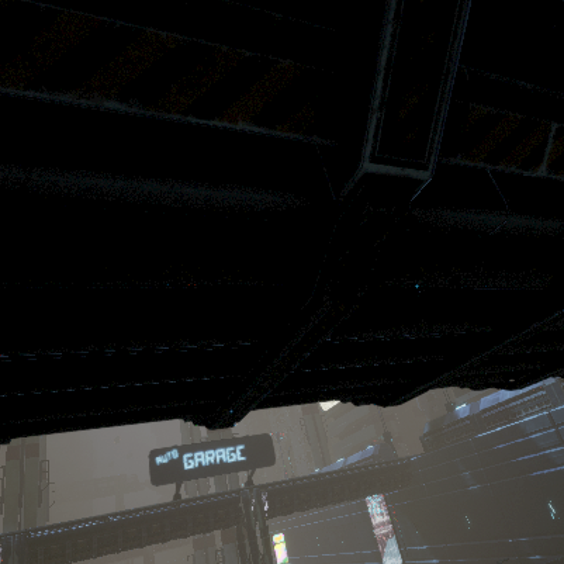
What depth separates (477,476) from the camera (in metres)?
28.3

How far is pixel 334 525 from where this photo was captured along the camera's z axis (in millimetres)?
43960

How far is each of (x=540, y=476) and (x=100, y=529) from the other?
81.4ft

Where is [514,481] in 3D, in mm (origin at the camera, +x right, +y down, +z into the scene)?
(13644, 11865, 25938)

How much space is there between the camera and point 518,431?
84.7 ft

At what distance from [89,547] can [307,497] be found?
1370 cm

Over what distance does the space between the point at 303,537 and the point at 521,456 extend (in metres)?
33.4

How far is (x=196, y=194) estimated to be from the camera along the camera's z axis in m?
1.24

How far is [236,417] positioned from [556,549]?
29140 millimetres

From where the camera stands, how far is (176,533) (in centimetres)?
2628

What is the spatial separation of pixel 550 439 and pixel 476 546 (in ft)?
32.0

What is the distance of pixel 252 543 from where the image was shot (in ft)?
90.2

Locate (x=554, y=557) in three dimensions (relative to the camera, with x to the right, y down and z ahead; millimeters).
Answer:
(14538, 14793, 23298)

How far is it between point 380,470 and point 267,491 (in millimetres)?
9033

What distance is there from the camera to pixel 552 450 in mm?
23971

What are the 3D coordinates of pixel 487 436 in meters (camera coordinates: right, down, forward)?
(12.84, 9.81, 27.73)

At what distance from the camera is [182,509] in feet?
87.2

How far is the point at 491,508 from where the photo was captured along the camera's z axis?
90.3ft
